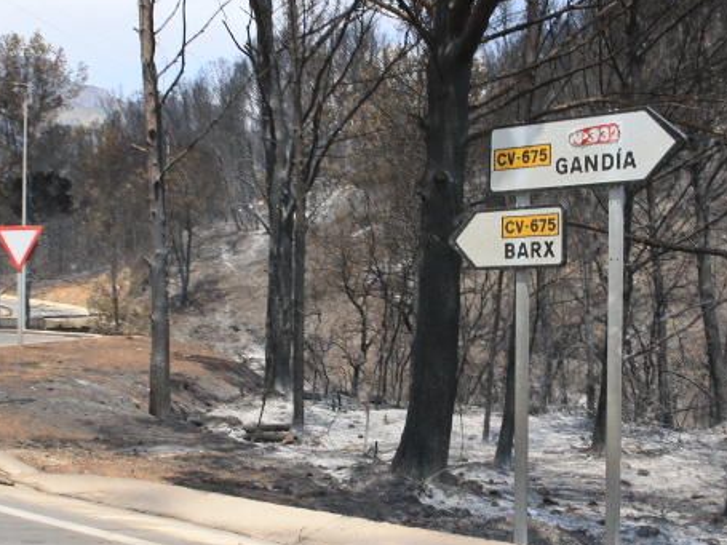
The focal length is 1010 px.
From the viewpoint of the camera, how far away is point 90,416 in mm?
15727

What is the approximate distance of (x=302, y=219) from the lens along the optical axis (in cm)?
2329

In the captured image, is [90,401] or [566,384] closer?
[90,401]

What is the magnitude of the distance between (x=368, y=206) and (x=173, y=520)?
87.0 feet

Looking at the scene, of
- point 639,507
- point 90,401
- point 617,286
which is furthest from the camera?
point 90,401

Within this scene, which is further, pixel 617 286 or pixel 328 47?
pixel 328 47

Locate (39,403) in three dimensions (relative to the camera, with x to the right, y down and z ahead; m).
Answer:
(-5.12, 2.07, 16.01)

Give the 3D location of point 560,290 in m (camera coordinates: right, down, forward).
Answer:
(7.44, 0.67, 37.96)

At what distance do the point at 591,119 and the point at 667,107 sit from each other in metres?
9.91

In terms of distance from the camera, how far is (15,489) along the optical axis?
370 inches

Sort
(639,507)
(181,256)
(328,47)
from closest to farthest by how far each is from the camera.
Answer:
1. (639,507)
2. (328,47)
3. (181,256)

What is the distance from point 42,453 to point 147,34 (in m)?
8.69

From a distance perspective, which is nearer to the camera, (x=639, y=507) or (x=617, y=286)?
(x=617, y=286)

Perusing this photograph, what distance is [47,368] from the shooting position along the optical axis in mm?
20438

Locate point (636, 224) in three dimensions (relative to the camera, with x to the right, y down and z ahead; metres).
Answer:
(6.48, -1.14, 23.77)

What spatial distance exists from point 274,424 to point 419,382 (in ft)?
24.8

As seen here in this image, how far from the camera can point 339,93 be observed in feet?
94.5

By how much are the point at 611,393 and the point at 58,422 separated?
33.6 feet

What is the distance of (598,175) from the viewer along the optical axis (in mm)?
6351

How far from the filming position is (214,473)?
36.2 ft

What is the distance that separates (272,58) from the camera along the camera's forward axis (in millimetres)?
20807

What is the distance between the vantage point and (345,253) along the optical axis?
35.5m

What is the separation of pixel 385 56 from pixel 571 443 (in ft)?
33.5
